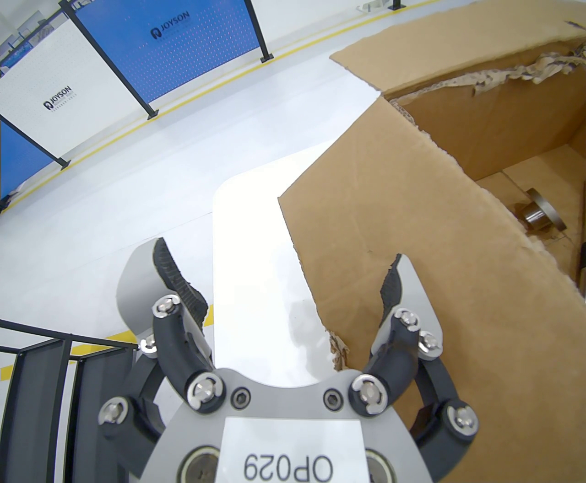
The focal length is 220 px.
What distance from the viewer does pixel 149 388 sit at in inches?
2.95

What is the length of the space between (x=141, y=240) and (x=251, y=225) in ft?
4.65

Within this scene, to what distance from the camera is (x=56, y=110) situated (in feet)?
6.90

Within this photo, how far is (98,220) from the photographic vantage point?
1.71 m

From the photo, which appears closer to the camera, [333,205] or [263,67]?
[333,205]

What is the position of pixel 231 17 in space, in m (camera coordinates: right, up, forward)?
(-0.487, 2.149, 1.907)

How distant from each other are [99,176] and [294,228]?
8.896 ft

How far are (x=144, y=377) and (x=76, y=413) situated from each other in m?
1.42

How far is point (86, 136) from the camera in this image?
2.41 metres

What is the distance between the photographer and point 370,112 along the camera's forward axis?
0.17 m

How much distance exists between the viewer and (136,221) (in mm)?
1556

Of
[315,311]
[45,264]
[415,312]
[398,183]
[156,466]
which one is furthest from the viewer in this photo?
[45,264]

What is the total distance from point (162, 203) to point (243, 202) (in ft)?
4.79

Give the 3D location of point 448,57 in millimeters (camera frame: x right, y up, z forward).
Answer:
(132, 152, 161)

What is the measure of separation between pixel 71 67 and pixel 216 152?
1.87 meters

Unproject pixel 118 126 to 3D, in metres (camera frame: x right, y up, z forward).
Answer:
(-1.919, 1.394, 2.422)

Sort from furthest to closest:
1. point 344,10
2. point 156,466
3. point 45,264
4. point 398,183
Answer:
point 344,10 → point 45,264 → point 398,183 → point 156,466

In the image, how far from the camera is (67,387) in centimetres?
102.6

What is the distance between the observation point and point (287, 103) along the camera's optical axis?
170.7 cm

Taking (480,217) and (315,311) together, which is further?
(315,311)

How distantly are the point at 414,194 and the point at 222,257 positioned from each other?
0.27m

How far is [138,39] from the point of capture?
1.88 metres

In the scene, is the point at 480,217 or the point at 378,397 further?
the point at 480,217
